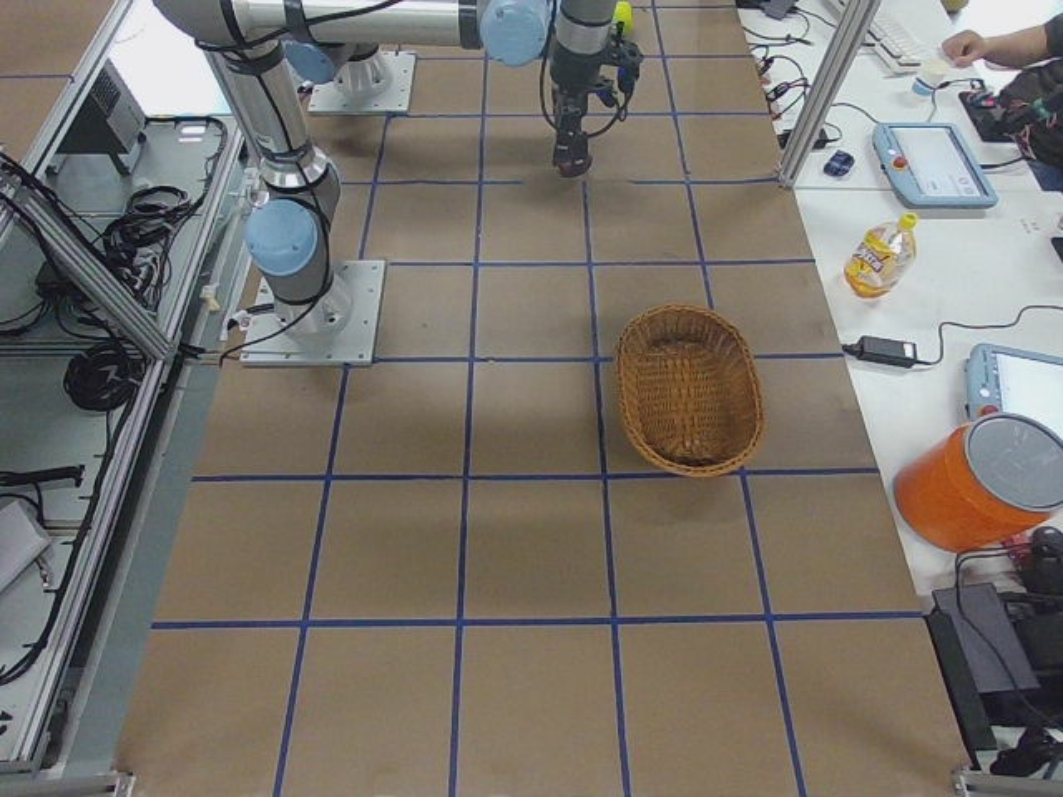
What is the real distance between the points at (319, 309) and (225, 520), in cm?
40.6
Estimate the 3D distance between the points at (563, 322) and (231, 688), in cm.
83.0
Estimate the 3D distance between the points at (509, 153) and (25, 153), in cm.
113.2
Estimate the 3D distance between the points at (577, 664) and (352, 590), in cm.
36.8
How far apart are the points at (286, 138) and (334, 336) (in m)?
0.362
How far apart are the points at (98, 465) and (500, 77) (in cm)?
157.7
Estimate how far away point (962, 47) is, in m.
1.742
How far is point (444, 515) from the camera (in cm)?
103.0
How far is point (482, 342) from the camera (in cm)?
120.0
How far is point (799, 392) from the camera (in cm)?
113.9
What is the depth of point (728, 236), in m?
1.337
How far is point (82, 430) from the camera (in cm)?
185.0
